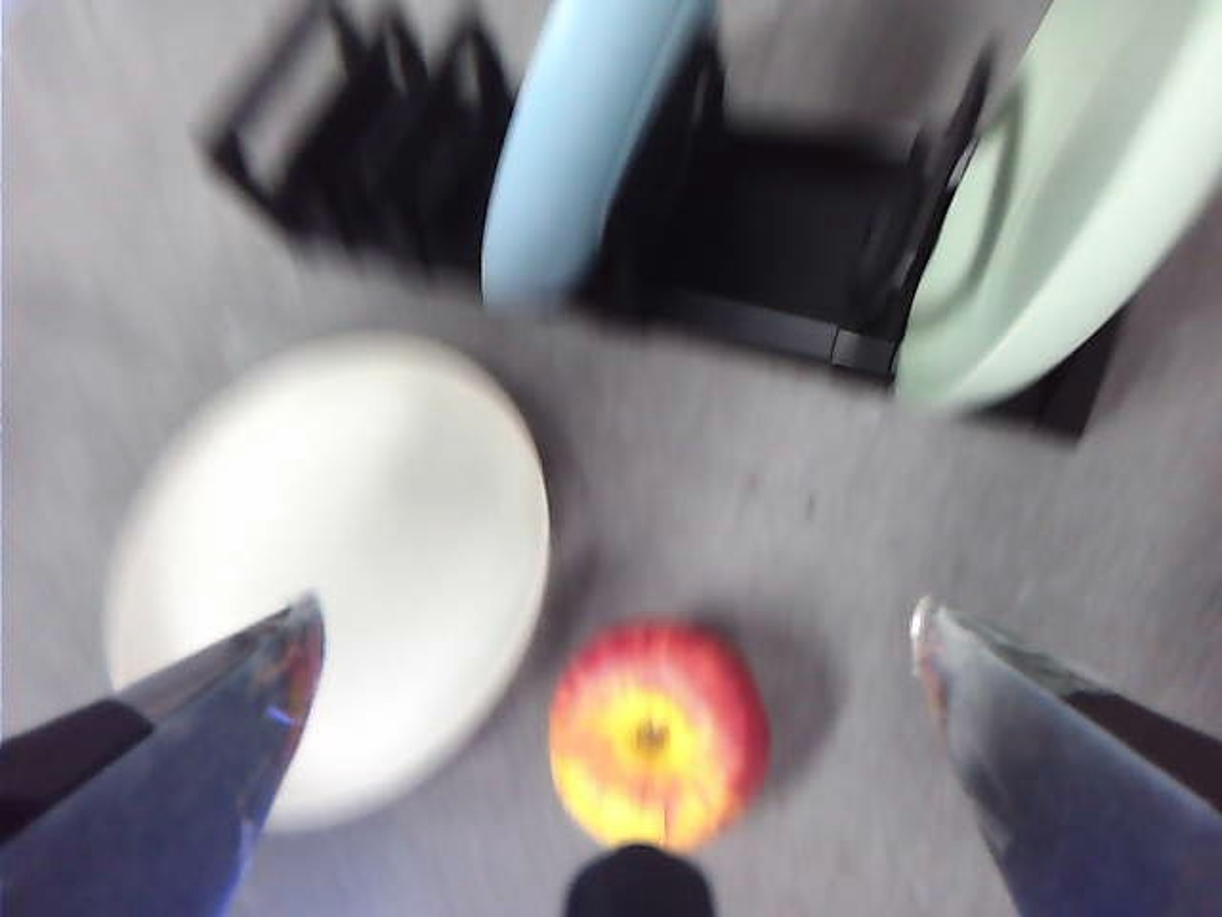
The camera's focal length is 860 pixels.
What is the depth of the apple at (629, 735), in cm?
26.8
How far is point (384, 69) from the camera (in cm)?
43.8
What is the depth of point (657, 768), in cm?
25.5
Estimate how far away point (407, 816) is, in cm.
33.5
